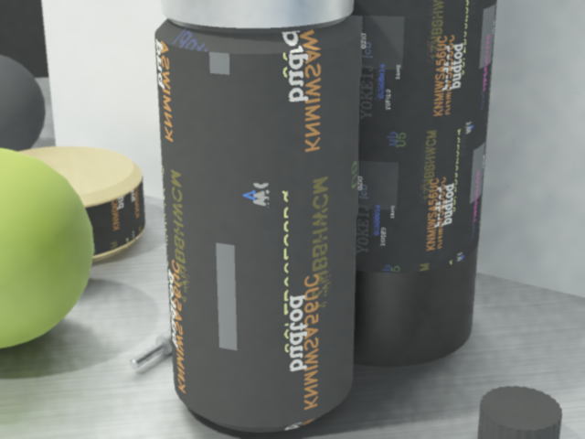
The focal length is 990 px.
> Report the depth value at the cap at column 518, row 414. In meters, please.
~0.327 metres.
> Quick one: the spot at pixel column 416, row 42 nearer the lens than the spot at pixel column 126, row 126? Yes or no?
Yes.
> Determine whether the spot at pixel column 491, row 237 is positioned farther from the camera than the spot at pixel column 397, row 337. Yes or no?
Yes.
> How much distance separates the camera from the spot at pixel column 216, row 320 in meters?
~0.323 metres.
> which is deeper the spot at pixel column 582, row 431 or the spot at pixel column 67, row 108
The spot at pixel column 67, row 108.
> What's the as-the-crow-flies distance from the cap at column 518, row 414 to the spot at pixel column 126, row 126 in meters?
~0.297 metres.
